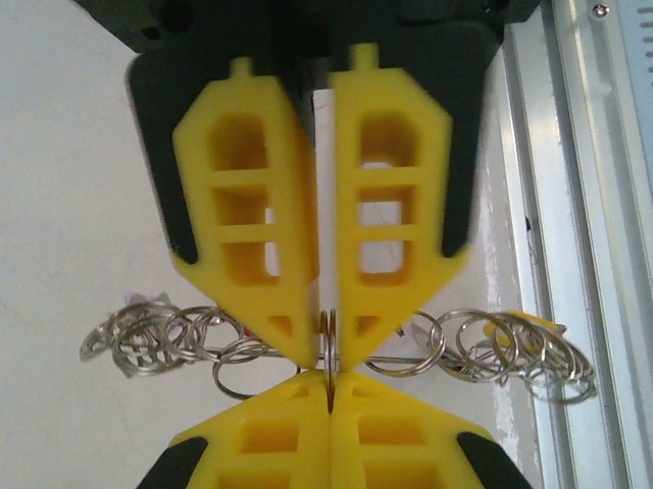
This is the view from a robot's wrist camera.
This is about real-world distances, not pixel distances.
Between point <37, 203> and point <103, 102>, what's the distance? Answer: 3.4 in
How far from the camera would you say point <37, 203> is? Answer: 11.1 in
Find the difference in distance from the camera, point <103, 102> versus point <246, 73>. Answer: 8.8 in
How far is point <167, 143> from point <246, 73>? Answer: 0.7 in
Could you tell me how far apart point <90, 122> and point <347, 283> really are? Answer: 11.5 in
Let me know the depth of point <371, 196>. Answer: 3.1 in
